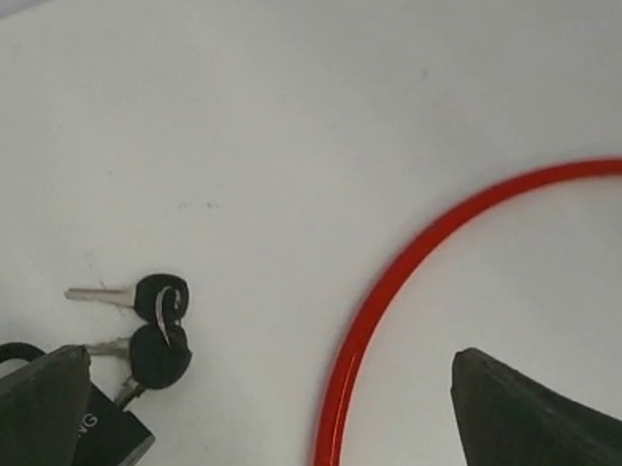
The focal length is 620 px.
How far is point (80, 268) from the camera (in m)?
0.328
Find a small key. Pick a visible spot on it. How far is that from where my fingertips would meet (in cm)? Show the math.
Where the fingertips would meet: at (266, 359), depth ≈ 14.9 cm
Small key: at (161, 297), depth ≈ 31.8 cm
Ahead = object depth - fingertip depth = 31.8 - 14.9 = 16.9 cm
Right of the fingertips ≈ -5.9 cm
Down from the fingertips ≈ -1.1 cm
Distance = √(ahead² + right² + down²) = √(16.9² + (-5.9)² + (-1.1)²) = 17.9 cm
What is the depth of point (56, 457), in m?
0.130
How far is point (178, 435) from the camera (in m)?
0.304
